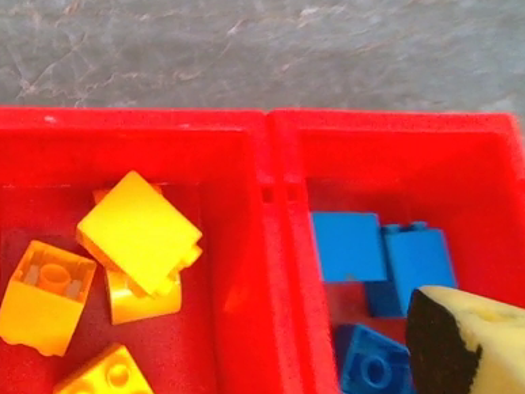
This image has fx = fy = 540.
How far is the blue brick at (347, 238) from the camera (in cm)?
24.3
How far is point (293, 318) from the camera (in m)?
0.19
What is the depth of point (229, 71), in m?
0.31
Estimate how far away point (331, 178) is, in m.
0.28
